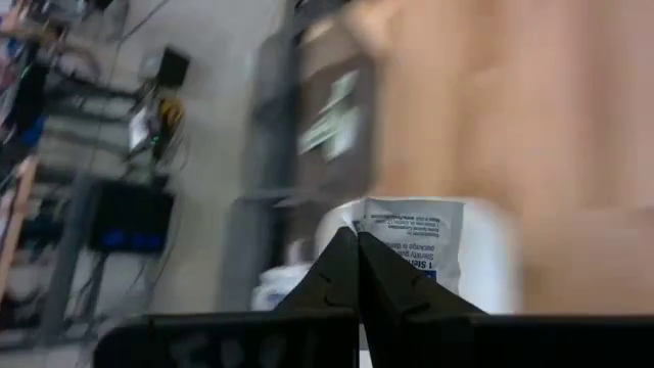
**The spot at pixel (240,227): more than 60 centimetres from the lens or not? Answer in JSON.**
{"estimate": false}

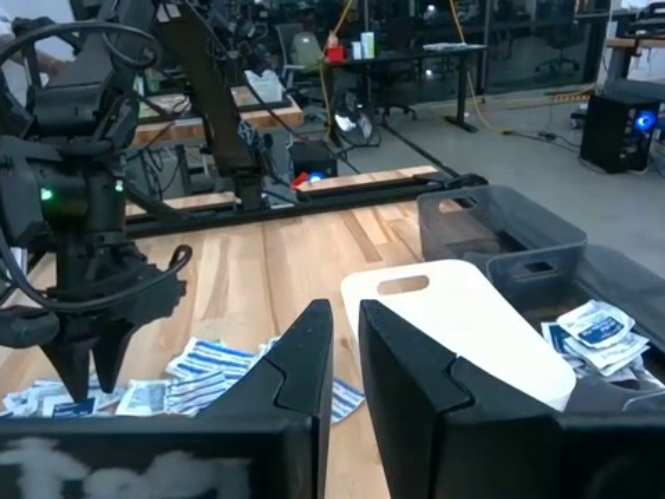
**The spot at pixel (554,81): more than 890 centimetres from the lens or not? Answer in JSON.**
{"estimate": false}

